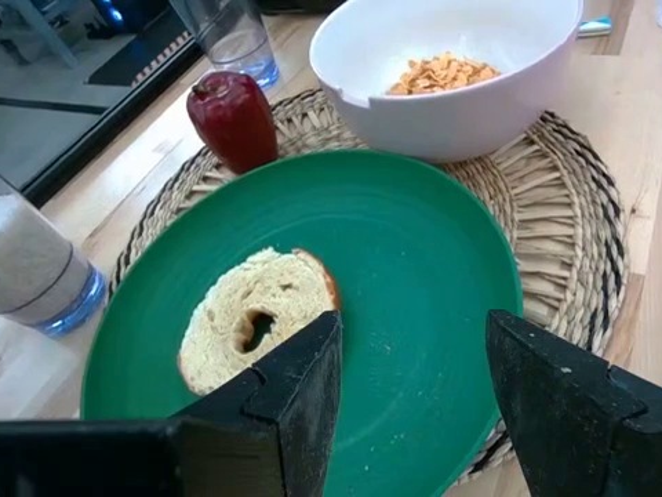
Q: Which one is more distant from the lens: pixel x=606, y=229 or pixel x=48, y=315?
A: Pixel x=48, y=315 is further.
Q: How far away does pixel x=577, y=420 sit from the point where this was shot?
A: 6.3 cm, roughly.
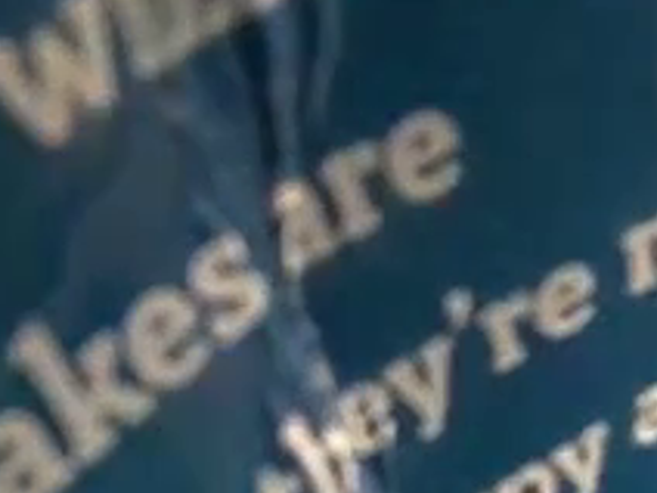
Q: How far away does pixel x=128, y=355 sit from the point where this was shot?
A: 4.7 cm, roughly.
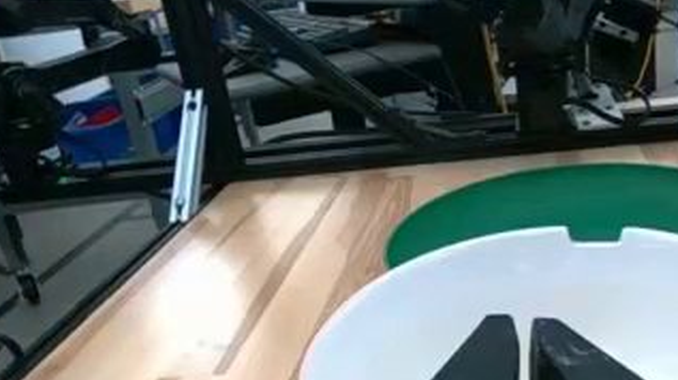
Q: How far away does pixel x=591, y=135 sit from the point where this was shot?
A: 72.9 cm, roughly.
